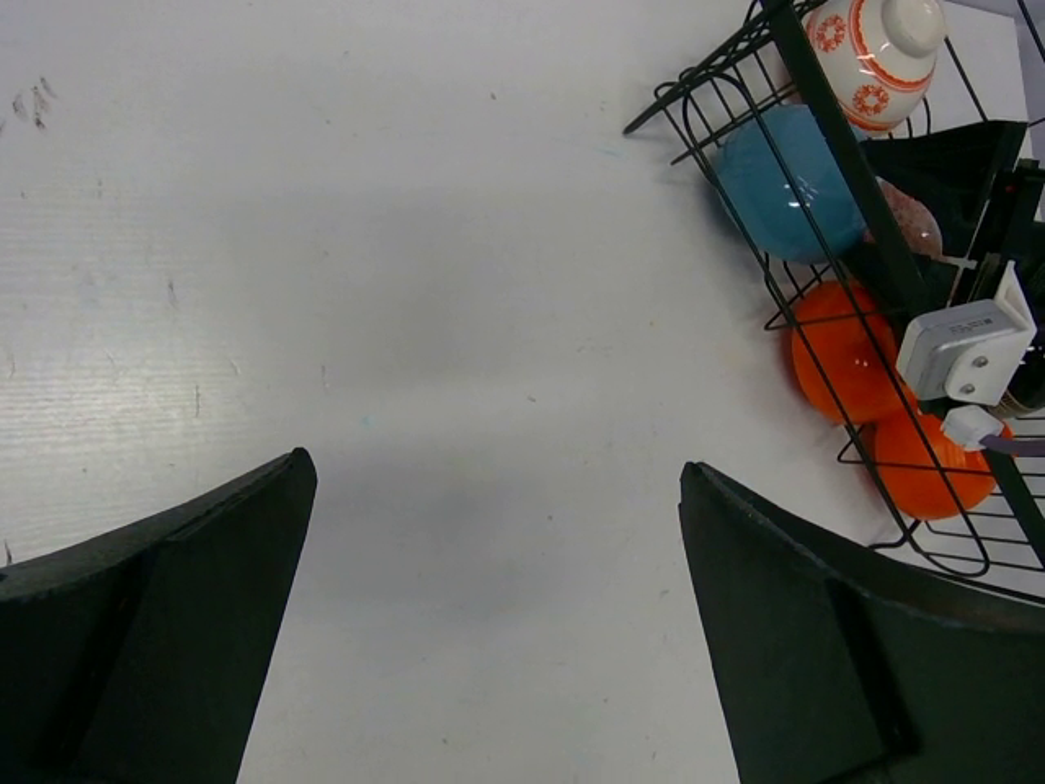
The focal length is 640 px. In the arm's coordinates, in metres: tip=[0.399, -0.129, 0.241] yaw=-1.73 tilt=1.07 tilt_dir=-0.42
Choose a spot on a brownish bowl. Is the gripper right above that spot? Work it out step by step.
Brownish bowl: pixel (908, 221)
Spot straight below the gripper: (340, 473)
Gap right in the picture ≈ 0.287 m
Gap up in the picture ≈ 0.147 m
Picture right, in the arm's axes = (cos(yaw), sin(yaw)) = (cos(-1.73), sin(-1.73)) = (-0.159, -0.987)
Picture up, in the arm's axes = (-sin(yaw), cos(yaw)) = (0.987, -0.159)
Move = gap right × picture right + gap up × picture up = 0.287 × (-0.159, -0.987) + 0.147 × (0.987, -0.159) = (0.099, -0.307) m
Target = tip + move = (0.399, -0.129) + (0.099, -0.307) = (0.498, -0.436) m
Distance to move = √(0.099² + (-0.307)²) = 0.323 m
Lined up (within 0.02 m)? 0.323 ≥ 0.02, so no
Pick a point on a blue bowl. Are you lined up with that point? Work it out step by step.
Blue bowl: pixel (760, 193)
Spot straight below the gripper: (340, 473)
Gap right in the picture ≈ 0.247 m
Gap up in the picture ≈ 0.184 m
Picture right, in the arm's axes = (cos(yaw), sin(yaw)) = (cos(-1.73), sin(-1.73)) = (-0.159, -0.987)
Picture up, in the arm's axes = (-sin(yaw), cos(yaw)) = (0.987, -0.159)
Move = gap right × picture right + gap up × picture up = 0.247 × (-0.159, -0.987) + 0.184 × (0.987, -0.159) = (0.142, -0.273) m
Target = tip + move = (0.399, -0.129) + (0.142, -0.273) = (0.541, -0.402) m
Distance to move = √(0.142² + (-0.273)²) = 0.308 m
Lined up (within 0.02 m)? 0.308 ≥ 0.02, so no
